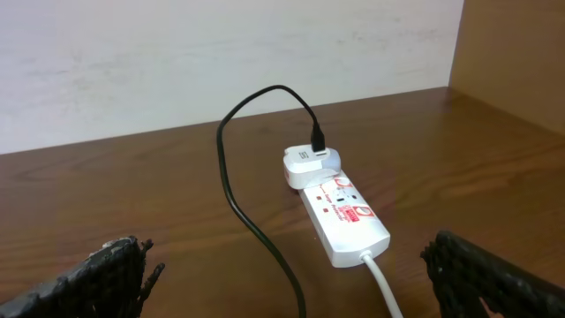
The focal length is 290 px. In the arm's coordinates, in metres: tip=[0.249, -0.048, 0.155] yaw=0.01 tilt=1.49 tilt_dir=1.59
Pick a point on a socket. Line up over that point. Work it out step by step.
Socket: pixel (344, 216)
Going straight down, the gripper lands: below the image
Offset right in the image: about 0.056 m
Offset up in the image: about 0.173 m
Image right, in the arm's axes = (cos(yaw), sin(yaw)) = (cos(0.01), sin(0.01)) = (1.000, 0.010)
Image up, in the arm's axes = (-sin(yaw), cos(yaw)) = (-0.010, 1.000)
Move = offset right * image right + offset up * image up = 0.056 * (1.000, 0.010) + 0.173 * (-0.010, 1.000) = (0.054, 0.174) m
New position = tip + move = (0.249, -0.048) + (0.054, 0.174) = (0.303, 0.126) m
Distance to move = sqrt(0.054^2 + 0.174^2) = 0.182 m
Already lined up (within 0.02 m)? 0.182 >= 0.02, so no
